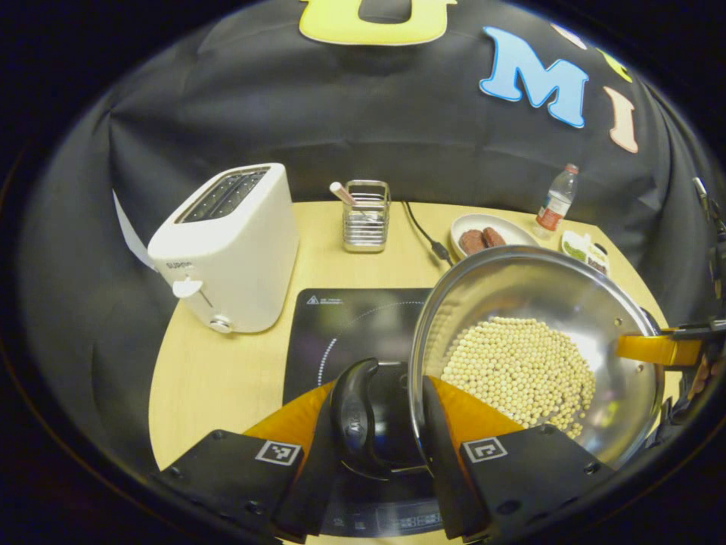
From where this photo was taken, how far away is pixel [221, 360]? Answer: 263 mm, roughly.
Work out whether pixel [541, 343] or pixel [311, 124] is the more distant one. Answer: Pixel [311, 124] is further.
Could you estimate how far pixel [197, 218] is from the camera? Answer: 228 mm, roughly.
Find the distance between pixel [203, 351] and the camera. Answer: About 268 mm from the camera.
